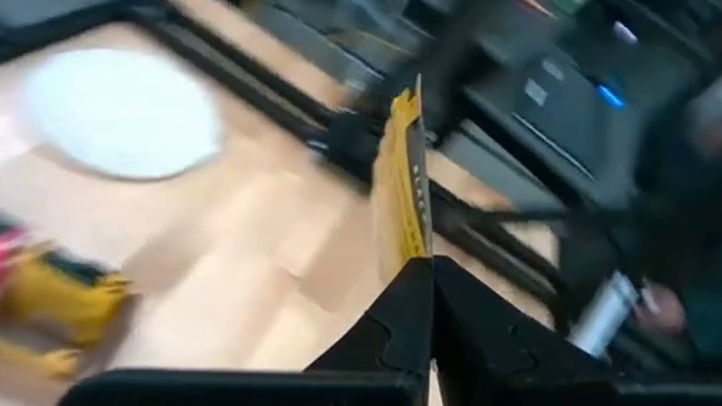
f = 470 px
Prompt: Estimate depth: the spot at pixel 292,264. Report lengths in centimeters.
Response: It's 50.0 centimeters away.

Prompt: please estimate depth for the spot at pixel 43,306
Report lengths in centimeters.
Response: It's about 32.5 centimeters away.

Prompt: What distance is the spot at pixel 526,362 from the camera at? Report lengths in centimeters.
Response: About 6.1 centimeters from the camera.

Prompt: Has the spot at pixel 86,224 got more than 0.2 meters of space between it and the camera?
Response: Yes.

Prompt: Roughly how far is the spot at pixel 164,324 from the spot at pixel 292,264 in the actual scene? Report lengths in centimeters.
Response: Looks like 14.3 centimeters.

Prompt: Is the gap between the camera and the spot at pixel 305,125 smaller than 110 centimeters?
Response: Yes.

